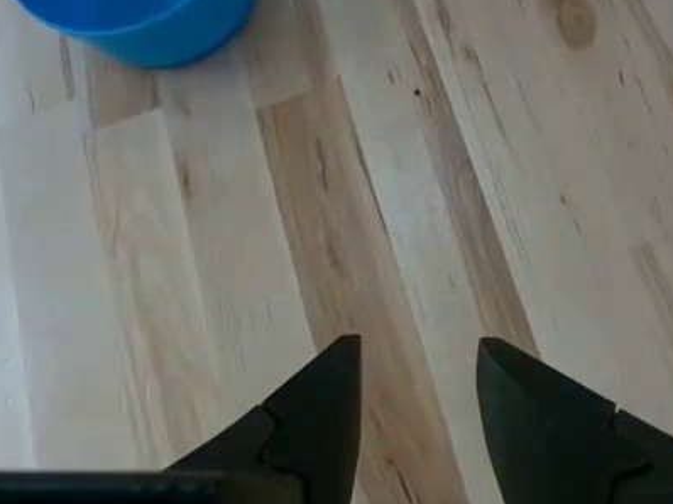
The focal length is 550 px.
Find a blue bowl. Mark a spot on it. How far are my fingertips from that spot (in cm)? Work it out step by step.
Where the fingertips would meet: pixel (425, 372), depth ≈ 11.0 cm
Blue bowl: pixel (93, 2), depth ≈ 28.5 cm
Ahead = object depth - fingertip depth = 28.5 - 11.0 = 17.5 cm
Right of the fingertips ≈ -15.7 cm
Down from the fingertips ≈ -16.3 cm
Straight-line distance = √(ahead² + right² + down²) = √(17.5² + (-15.7)² + (-16.3)²) = 28.6 cm
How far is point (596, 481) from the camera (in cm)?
6.3
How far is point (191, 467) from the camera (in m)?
0.061
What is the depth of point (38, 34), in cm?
29.4
